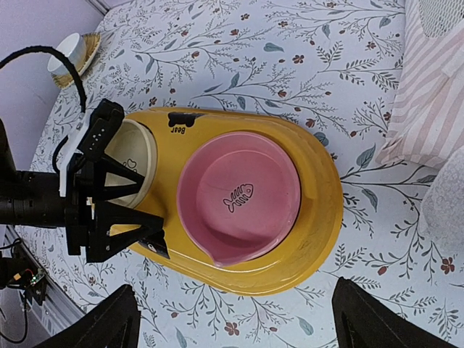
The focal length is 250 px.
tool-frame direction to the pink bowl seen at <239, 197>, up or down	Down.
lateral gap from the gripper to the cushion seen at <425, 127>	Right by 6.3 in.
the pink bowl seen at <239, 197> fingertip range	6.8 in.
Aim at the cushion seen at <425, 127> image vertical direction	Up.
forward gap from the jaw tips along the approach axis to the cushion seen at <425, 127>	3.9 in.
